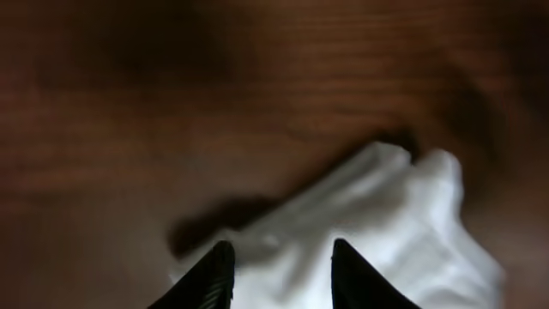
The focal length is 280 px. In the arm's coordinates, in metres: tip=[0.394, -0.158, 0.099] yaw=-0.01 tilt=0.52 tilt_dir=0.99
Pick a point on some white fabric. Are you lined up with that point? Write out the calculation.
White fabric: pixel (383, 204)
Going straight down, the gripper lands at: (230, 198)
Offset right in the picture ~ 0.127 m
Offset up in the picture ~ -0.010 m
Picture right, in the arm's axes = (cos(yaw), sin(yaw)) = (cos(-0.01), sin(-0.01)) = (1.000, -0.010)
Picture up, in the arm's axes = (-sin(yaw), cos(yaw)) = (0.010, 1.000)
Move = offset right * picture right + offset up * picture up = 0.127 * (1.000, -0.010) + (-0.010) * (0.010, 1.000) = (0.127, -0.011) m
Target = tip + move = (0.394, -0.158) + (0.127, -0.011) = (0.521, -0.169) m
Length of the move = sqrt(0.127**2 + (-0.011)**2) = 0.127 m
Lined up (within 0.02 m)? 0.127 >= 0.02, so no
